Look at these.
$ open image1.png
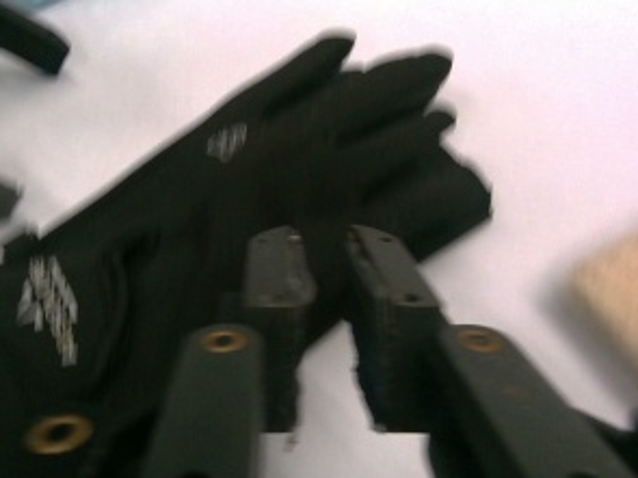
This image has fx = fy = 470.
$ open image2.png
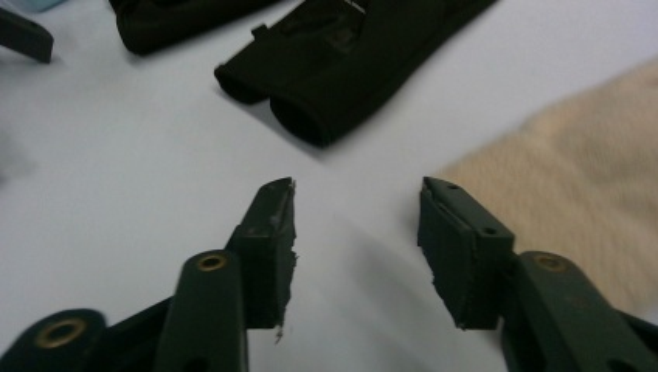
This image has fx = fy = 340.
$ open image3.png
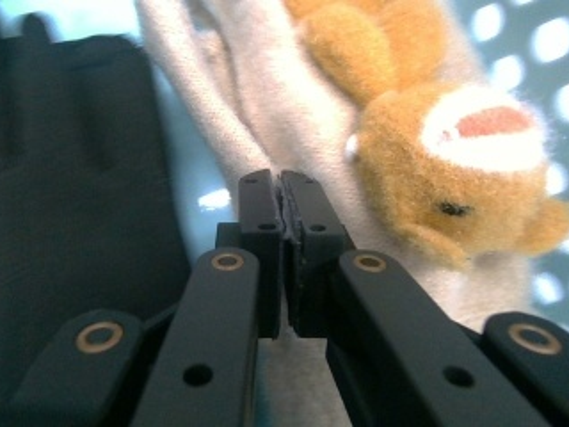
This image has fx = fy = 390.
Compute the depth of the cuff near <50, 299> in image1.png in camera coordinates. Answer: about 155 millimeters
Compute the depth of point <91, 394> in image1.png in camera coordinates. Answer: about 133 millimeters
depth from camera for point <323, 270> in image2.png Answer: about 134 millimeters
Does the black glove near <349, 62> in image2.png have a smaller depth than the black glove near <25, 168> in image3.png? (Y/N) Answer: N
